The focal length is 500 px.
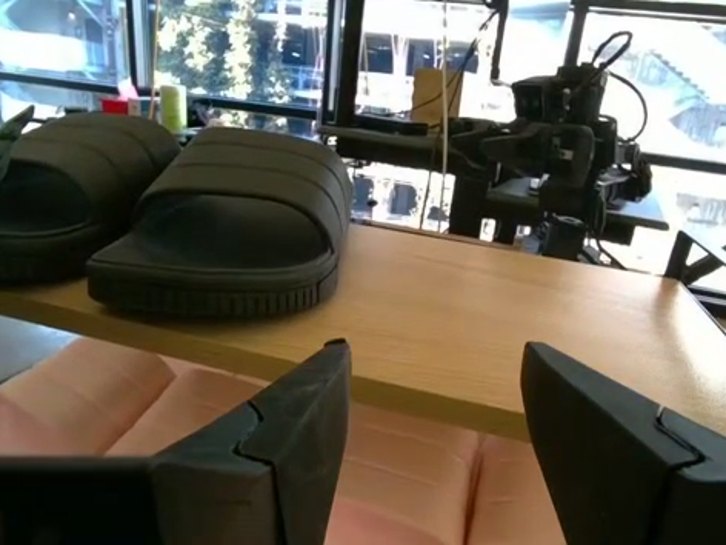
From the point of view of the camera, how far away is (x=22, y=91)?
11.053 ft

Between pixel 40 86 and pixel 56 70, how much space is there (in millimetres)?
166

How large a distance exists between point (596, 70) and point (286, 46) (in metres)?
2.437

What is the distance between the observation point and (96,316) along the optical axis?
0.210 meters

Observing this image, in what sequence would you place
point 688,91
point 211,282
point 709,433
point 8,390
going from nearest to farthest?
point 709,433, point 211,282, point 8,390, point 688,91

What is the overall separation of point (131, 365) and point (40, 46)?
3.738 m

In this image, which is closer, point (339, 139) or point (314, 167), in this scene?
point (314, 167)

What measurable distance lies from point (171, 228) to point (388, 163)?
3.203 feet

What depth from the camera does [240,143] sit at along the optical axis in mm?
265

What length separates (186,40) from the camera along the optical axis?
9.482 feet

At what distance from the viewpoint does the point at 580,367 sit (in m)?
0.086

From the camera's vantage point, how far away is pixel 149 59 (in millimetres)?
3040

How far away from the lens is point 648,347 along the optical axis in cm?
22.2

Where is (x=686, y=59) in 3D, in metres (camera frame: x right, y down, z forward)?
(1.377, -0.907, 2.027)

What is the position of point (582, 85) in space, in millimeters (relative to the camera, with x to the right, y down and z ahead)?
(265, -226, 586)

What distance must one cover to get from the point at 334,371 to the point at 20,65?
4.118m

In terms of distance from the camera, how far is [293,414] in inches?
2.78

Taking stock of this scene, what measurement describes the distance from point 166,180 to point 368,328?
11.3cm

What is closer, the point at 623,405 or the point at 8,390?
the point at 623,405

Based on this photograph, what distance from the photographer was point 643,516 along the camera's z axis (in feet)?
0.194

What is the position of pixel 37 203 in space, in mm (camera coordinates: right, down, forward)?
(-152, -32, 242)

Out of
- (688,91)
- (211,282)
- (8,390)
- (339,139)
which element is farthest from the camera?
(688,91)

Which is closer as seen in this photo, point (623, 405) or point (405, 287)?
point (623, 405)
